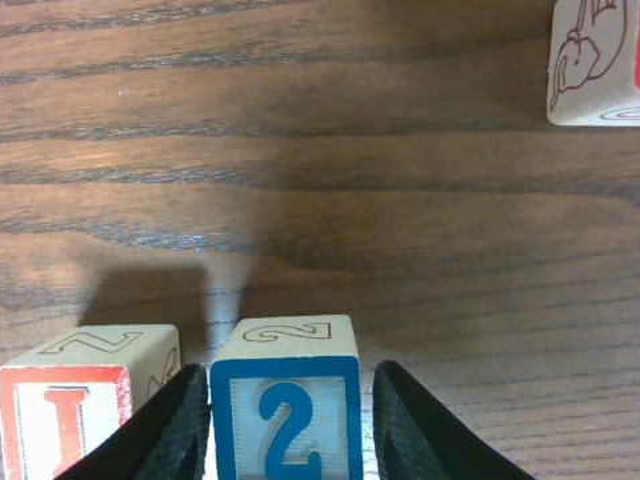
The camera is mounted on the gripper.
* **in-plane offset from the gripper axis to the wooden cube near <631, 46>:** right 6 cm and up 7 cm
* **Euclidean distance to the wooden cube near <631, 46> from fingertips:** 9 cm
